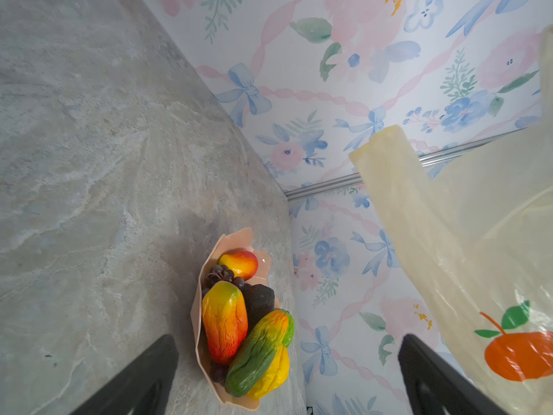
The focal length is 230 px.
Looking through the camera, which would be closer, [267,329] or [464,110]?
[267,329]

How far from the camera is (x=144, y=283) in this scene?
0.288m

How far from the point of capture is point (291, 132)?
2.385 feet

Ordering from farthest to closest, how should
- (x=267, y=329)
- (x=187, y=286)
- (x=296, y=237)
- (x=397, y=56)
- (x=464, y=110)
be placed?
(x=296, y=237) > (x=464, y=110) > (x=397, y=56) > (x=187, y=286) > (x=267, y=329)

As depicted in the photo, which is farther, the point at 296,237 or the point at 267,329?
the point at 296,237

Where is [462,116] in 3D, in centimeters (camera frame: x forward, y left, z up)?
(71.4, -59.9, 27.2)

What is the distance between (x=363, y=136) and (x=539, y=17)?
43.6cm

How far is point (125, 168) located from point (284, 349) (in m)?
0.336

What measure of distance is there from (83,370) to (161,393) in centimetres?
19.6

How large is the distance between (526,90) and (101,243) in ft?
3.459

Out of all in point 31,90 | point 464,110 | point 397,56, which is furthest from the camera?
point 464,110

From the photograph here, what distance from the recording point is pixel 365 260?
33.16 inches

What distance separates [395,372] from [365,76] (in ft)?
2.662

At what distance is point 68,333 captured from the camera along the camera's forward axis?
211mm

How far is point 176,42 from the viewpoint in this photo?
1.585 ft

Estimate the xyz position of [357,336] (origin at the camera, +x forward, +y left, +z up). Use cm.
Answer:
(76.4, -27.8, -41.3)

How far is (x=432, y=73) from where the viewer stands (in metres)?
0.583

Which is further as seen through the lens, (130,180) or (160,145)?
(160,145)

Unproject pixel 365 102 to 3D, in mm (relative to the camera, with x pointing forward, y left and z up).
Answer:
(651, -256, 278)

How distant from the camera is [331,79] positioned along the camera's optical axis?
22.93 inches

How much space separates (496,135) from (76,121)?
1.154 meters

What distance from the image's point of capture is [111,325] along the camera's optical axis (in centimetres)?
24.4

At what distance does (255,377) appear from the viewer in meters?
0.280
